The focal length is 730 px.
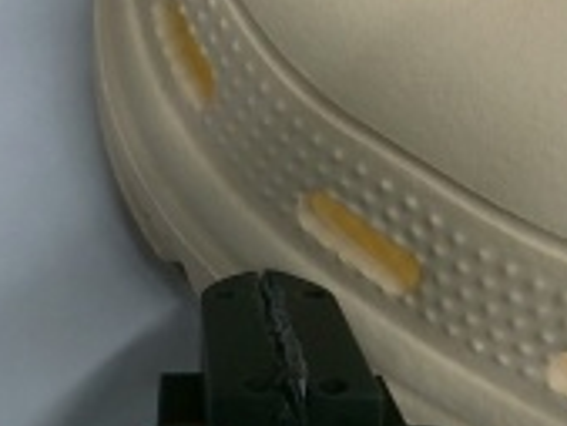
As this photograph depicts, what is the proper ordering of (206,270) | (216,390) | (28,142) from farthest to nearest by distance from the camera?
1. (28,142)
2. (206,270)
3. (216,390)

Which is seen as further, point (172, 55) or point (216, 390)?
point (172, 55)

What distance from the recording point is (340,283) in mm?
98

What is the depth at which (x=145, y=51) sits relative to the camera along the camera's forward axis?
115 millimetres

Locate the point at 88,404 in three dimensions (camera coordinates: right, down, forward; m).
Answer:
(-0.032, 0.032, 0.116)

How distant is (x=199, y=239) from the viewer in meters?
0.108

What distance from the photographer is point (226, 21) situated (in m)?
0.113

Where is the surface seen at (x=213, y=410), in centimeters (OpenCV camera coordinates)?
(-0.8, 2.1, 7.6)

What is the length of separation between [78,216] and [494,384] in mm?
79

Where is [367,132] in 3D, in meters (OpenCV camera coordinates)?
(0.012, -0.012, 0.110)

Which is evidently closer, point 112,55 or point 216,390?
point 216,390

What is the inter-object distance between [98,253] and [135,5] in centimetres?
4.3

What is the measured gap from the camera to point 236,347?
8.5 cm

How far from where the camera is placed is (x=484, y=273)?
105 millimetres

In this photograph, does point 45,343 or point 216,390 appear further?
point 45,343

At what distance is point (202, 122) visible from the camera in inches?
4.26

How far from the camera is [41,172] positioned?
13.6 centimetres

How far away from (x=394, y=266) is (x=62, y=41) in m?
0.093

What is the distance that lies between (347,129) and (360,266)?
0.023 meters

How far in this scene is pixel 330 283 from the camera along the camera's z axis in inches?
3.88

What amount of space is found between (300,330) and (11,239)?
0.065 meters

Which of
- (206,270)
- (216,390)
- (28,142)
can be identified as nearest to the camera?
(216,390)

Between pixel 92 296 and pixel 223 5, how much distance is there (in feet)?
0.176
